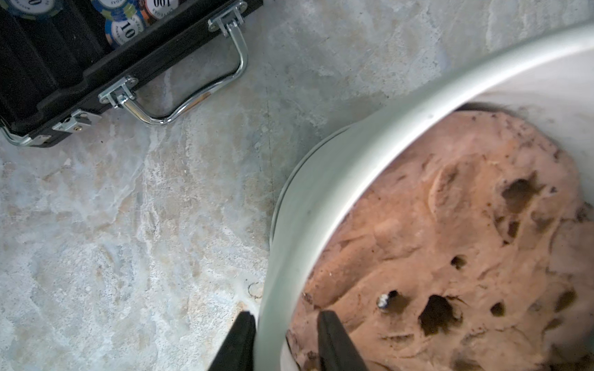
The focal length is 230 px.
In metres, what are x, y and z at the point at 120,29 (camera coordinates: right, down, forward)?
(-0.151, -0.125, 0.195)

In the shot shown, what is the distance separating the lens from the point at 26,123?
0.177 meters

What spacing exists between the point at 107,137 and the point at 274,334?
0.813ft

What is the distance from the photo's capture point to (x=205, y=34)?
0.191 meters

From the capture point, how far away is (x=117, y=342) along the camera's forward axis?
9.42 inches

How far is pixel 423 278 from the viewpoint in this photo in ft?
0.390

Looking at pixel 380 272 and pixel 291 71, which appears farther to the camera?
pixel 291 71

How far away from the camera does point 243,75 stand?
0.709 feet

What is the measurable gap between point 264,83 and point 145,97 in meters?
0.112

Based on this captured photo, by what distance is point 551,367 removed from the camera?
0.122 metres

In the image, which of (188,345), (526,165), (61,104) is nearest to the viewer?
(526,165)

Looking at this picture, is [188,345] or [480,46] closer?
[480,46]

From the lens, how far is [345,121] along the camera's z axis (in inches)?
8.83

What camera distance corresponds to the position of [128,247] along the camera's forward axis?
228 millimetres

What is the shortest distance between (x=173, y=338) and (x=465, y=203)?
28.8cm

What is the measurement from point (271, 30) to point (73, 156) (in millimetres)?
219

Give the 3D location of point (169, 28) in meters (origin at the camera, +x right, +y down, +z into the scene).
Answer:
(-0.096, -0.111, 0.174)

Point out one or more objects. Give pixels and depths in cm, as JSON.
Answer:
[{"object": "brown soil mound", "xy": [461, 248], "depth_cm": 11.6}]
